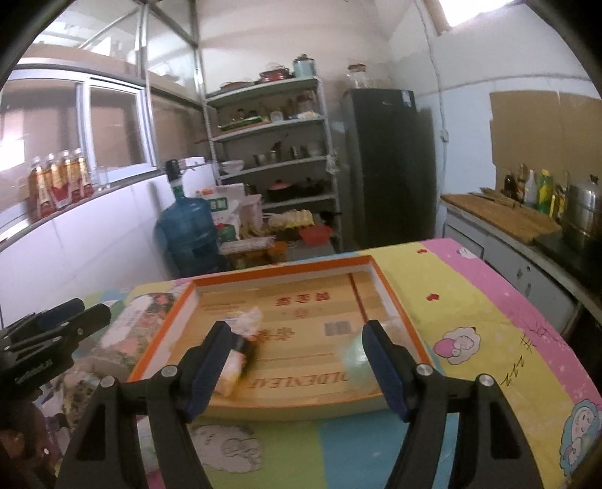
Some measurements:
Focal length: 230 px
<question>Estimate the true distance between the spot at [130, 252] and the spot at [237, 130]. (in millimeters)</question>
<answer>Approximately 1396 mm.</answer>
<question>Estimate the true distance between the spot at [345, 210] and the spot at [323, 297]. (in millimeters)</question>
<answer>Approximately 2024 mm.</answer>
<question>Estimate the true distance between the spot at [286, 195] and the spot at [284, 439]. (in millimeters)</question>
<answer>Approximately 1973 mm.</answer>
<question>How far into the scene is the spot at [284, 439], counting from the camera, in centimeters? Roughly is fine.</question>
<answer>15 cm.</answer>
